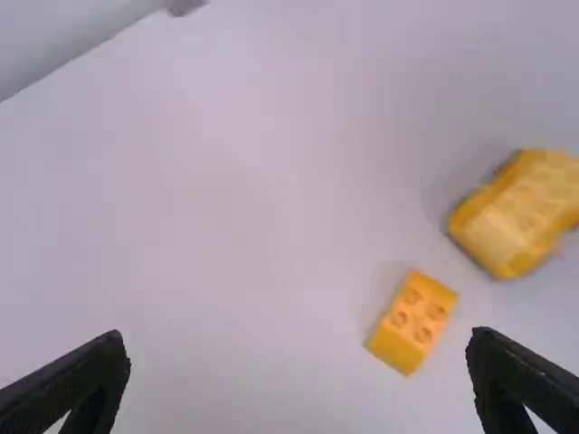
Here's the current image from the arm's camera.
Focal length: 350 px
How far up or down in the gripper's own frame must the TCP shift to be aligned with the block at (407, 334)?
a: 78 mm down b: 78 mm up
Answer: a
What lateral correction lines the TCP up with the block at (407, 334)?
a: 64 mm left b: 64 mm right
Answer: b
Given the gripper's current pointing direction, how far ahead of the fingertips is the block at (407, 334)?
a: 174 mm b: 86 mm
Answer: b
